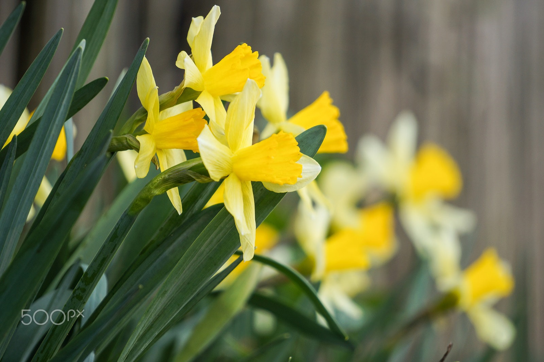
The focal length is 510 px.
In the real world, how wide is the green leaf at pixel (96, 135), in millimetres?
14
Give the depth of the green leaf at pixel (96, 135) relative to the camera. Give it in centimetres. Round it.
22
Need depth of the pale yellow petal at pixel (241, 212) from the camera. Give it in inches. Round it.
8
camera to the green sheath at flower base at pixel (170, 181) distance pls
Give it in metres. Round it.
0.21
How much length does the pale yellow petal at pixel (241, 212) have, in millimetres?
36
